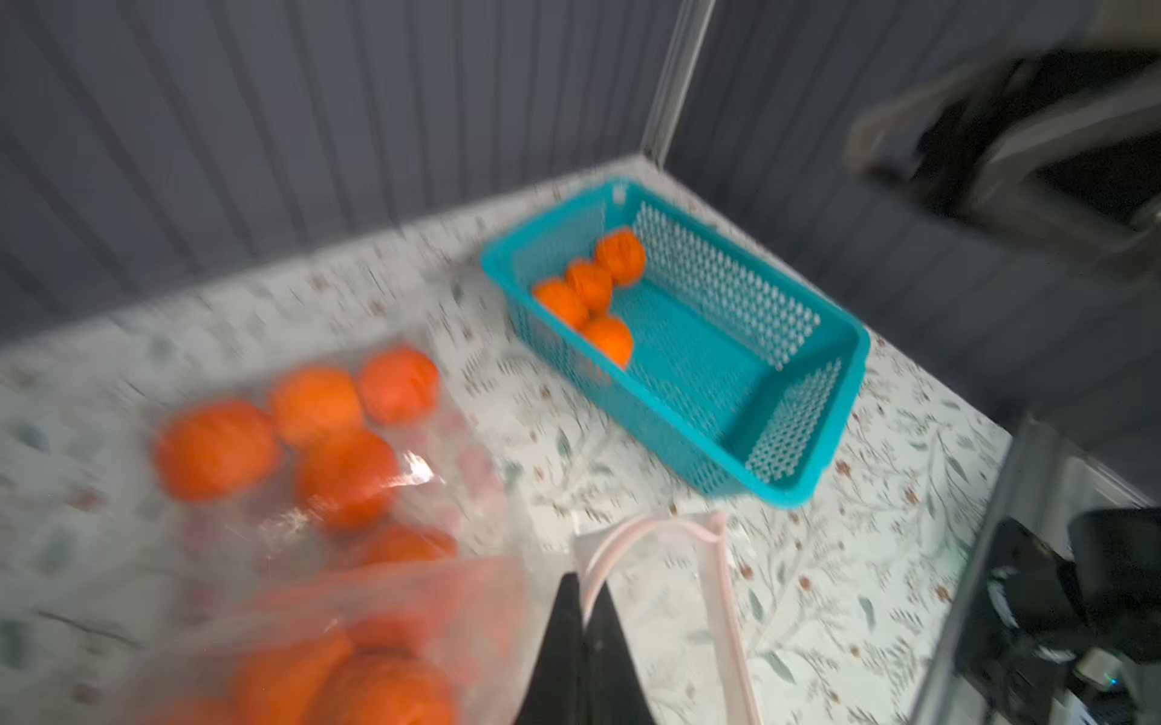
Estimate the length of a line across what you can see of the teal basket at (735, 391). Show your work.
Physical span ≈ 36.0 cm
Edge pixels: (505, 234), (837, 442)
Apparent span = √((837 − 505)² + (442 − 234)²) = 392 px
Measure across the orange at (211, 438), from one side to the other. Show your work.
Physical span ≈ 6.6 cm
Edge pixels: (199, 407), (232, 493)
Apparent span = √((232 − 199)² + (493 − 407)²) = 92 px
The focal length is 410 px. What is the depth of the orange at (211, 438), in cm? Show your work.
Depth = focal length × physical span ÷ apparent span = 410 × 6.6 ÷ 92 = 29.4 cm
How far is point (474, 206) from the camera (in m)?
0.619
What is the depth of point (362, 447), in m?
0.313
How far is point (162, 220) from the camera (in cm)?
41.1
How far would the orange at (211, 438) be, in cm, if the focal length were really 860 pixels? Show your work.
Depth = focal length × physical span ÷ apparent span = 860 × 6.6 ÷ 92 = 61.7 cm
